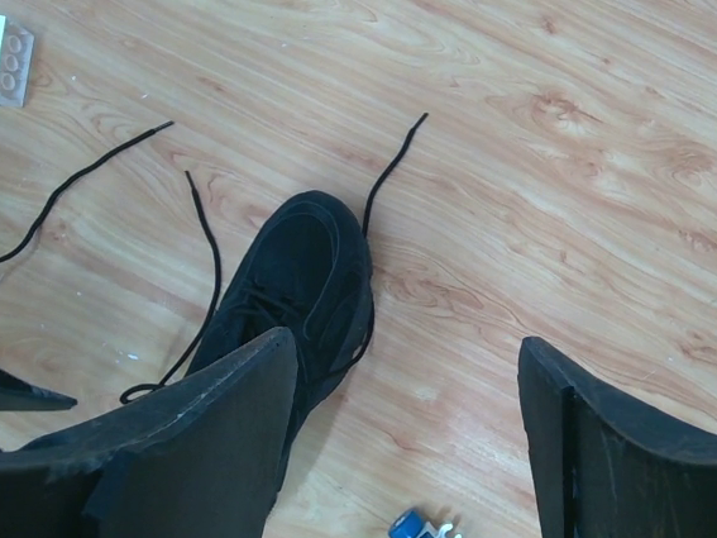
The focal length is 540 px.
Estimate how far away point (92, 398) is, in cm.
44.2
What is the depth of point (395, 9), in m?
0.46
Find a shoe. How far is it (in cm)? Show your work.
Location: (299, 287)
Edges: (226, 291), (349, 367)
Size in pixels = √((349 − 226)² + (367 − 291)²) = 145 px
Actual size ≈ 10.7 cm
Depth = focal length × actual size / size in pixels = 540 × 10.7 / 145 = 39.8 cm
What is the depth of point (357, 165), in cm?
45.1
